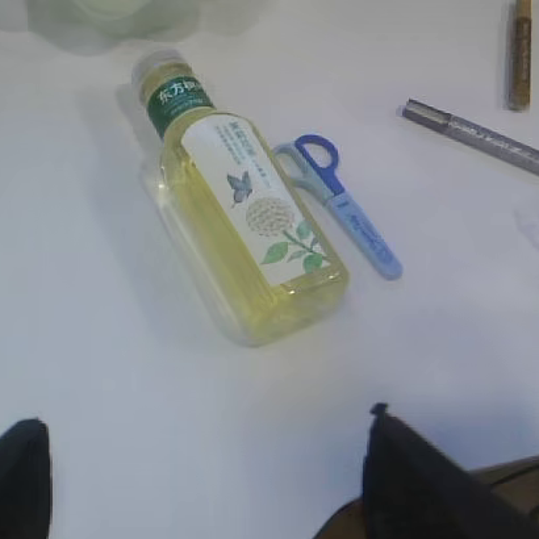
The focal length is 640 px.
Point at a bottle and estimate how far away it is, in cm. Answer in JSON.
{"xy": [267, 262], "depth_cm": 34.8}
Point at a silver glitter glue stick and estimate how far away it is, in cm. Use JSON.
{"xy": [492, 143], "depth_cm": 46.9}
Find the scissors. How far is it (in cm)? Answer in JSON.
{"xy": [317, 178], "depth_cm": 44.6}
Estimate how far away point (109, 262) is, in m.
0.410
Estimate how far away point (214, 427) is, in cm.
36.7
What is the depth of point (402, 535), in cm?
10.1
